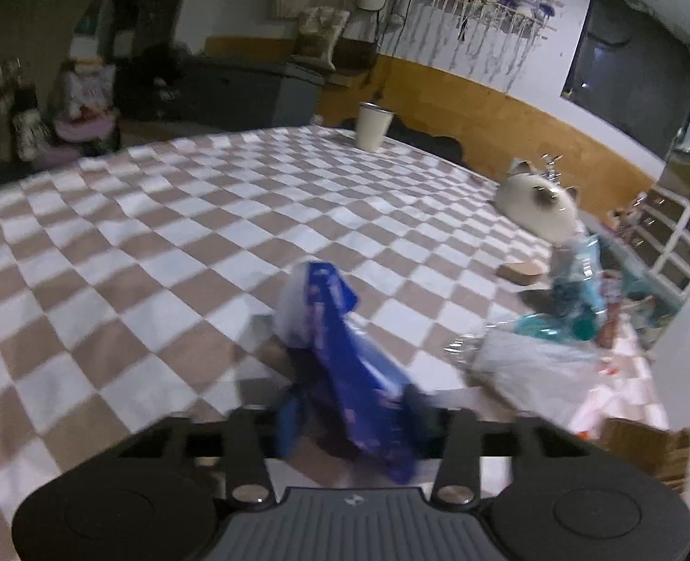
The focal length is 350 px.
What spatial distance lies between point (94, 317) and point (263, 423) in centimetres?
14.8

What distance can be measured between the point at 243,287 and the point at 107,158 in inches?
12.62

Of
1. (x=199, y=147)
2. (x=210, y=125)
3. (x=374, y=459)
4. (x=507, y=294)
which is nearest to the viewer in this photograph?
(x=374, y=459)

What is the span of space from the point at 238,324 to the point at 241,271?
0.187 ft

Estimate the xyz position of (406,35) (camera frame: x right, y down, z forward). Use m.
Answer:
(0.282, -1.190, 1.356)

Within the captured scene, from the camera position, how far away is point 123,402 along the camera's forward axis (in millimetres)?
132

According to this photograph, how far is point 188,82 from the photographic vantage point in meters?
1.51

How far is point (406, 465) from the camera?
4.74 inches

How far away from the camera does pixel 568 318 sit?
27.2cm

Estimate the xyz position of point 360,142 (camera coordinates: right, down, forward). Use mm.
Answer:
(32, -308, 732)

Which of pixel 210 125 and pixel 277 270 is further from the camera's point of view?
pixel 210 125

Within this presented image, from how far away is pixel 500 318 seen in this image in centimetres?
28.8

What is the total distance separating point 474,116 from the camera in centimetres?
139.0

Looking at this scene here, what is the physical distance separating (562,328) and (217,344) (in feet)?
0.95

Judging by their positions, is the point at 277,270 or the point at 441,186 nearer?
the point at 277,270

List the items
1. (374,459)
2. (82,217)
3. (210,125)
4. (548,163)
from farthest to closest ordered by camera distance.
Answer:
(210,125) > (548,163) > (82,217) > (374,459)

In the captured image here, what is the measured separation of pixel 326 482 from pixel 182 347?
0.10 metres

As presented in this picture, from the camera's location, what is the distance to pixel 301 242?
30.4 cm

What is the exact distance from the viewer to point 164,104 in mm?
1530

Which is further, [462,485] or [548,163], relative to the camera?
[548,163]

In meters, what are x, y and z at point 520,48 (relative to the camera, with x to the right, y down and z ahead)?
(0.771, -1.074, 1.165)

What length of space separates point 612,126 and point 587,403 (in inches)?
65.26

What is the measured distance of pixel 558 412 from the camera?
160 millimetres
